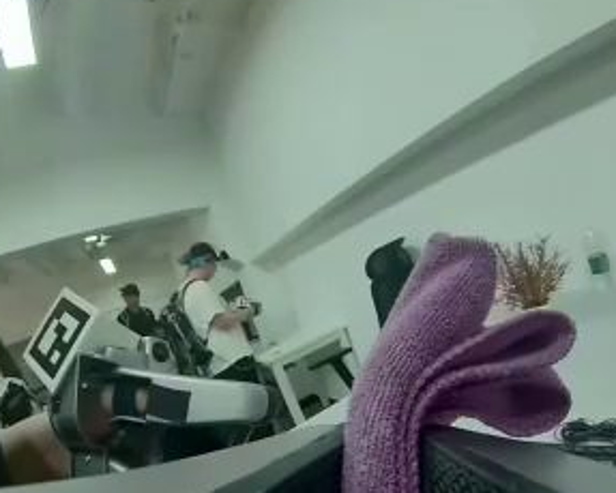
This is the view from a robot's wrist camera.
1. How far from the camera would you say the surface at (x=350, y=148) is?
152.7 centimetres
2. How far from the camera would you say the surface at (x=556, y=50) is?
65.9 centimetres
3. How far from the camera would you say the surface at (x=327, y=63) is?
154.5 centimetres
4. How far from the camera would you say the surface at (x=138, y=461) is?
20.7 centimetres
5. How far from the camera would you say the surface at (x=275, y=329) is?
306.6 centimetres
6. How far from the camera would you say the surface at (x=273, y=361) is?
194.3 centimetres
